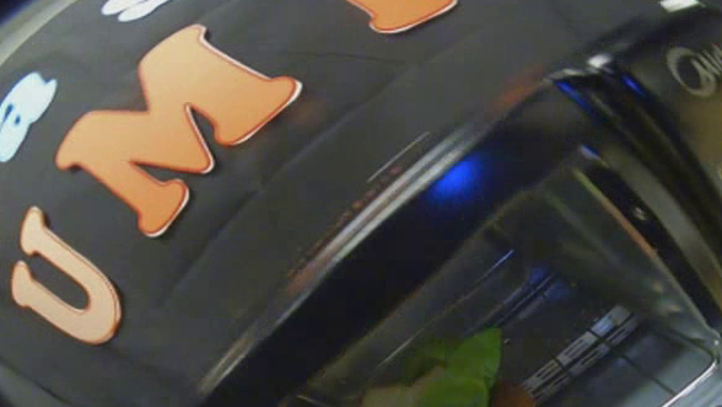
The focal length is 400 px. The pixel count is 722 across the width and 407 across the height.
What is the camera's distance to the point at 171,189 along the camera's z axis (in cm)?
60.5

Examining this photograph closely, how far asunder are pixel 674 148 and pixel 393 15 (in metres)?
0.576

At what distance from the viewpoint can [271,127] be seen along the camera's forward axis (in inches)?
23.20

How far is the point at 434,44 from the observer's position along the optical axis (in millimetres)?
564

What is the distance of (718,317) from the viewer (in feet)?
0.298

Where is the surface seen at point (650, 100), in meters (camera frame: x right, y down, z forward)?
(0.066, -0.033, 0.077)

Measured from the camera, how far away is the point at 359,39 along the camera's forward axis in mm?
565

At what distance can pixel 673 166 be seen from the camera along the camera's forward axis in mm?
80

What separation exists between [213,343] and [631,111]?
2.392 feet

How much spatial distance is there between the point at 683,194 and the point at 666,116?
0.084ft

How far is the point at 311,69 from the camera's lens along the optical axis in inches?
22.57

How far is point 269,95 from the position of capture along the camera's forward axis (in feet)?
1.903

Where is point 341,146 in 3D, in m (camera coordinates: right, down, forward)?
(-0.031, -0.097, 0.598)

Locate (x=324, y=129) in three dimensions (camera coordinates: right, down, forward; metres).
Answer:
(-0.057, -0.126, 0.591)

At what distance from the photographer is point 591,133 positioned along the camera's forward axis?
0.286 ft
